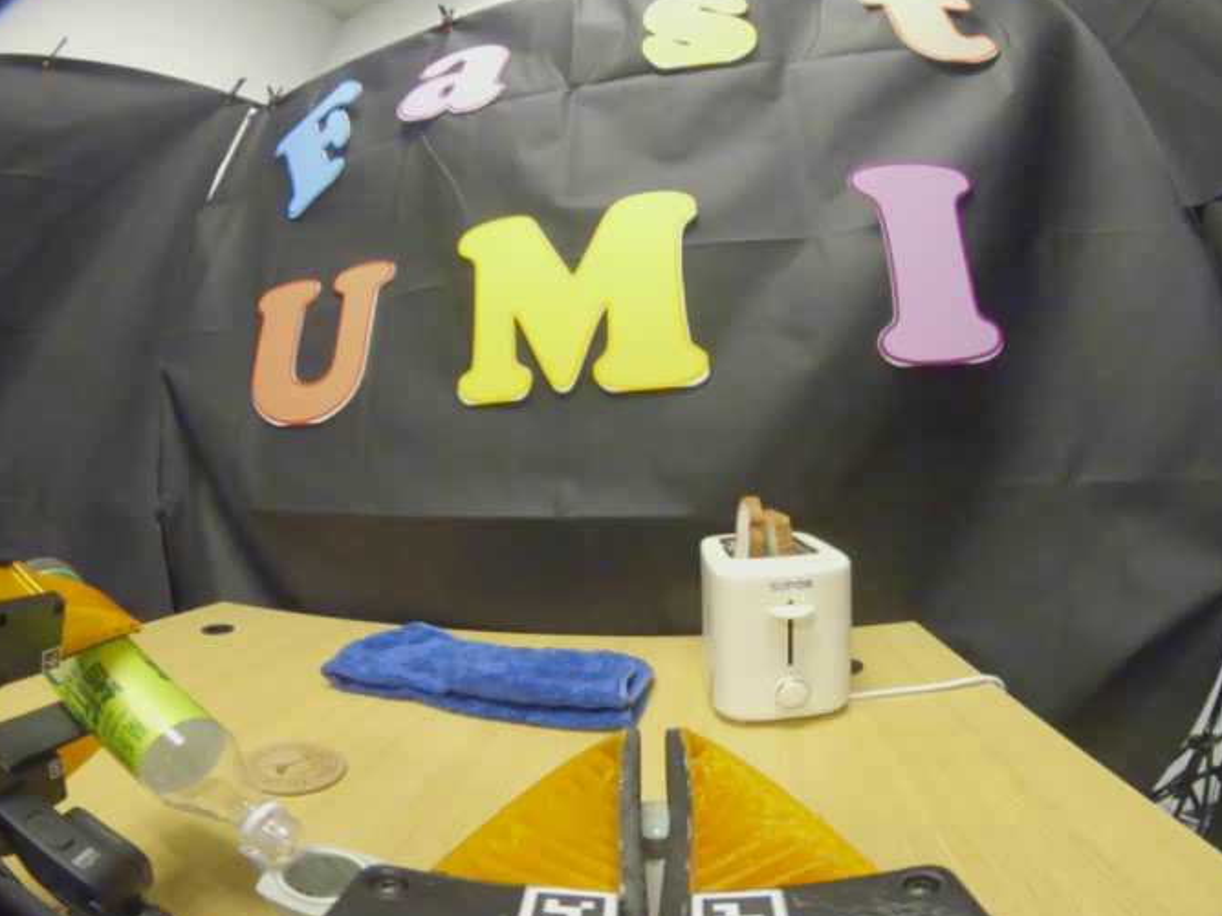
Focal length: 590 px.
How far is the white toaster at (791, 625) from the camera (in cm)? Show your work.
Actual span ≈ 12.8 cm
Edge pixels: (702, 628), (849, 624)
Span in pixels = sqrt((849 - 702)^2 + (628 - 624)^2) = 147 px
Distance from the camera = focal length * actual span / span in pixels = 590 * 12.8 / 147 = 51.4 cm
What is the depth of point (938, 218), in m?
0.623
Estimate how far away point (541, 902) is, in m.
0.063
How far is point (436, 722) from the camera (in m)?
0.484
